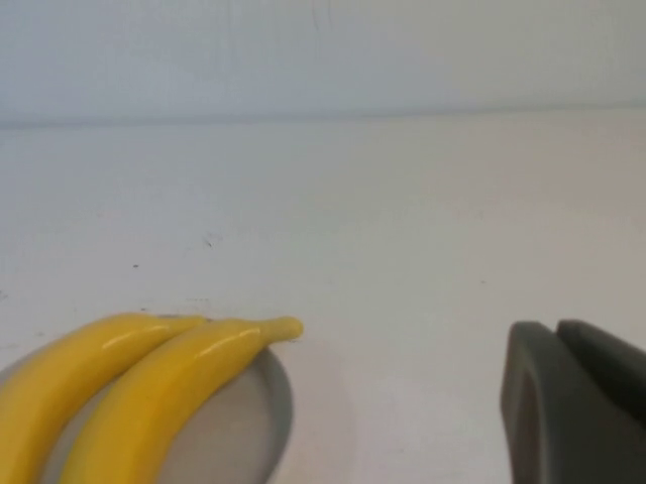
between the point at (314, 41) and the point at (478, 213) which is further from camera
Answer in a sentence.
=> Comparing how far the point at (314, 41) and the point at (478, 213) are from the camera, the farther is the point at (314, 41).
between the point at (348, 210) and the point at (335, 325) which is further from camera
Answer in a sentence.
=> Comparing how far the point at (348, 210) and the point at (335, 325) are from the camera, the farther is the point at (348, 210).
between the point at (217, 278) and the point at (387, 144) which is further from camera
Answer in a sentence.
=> Comparing how far the point at (217, 278) and the point at (387, 144) are from the camera, the farther is the point at (387, 144).
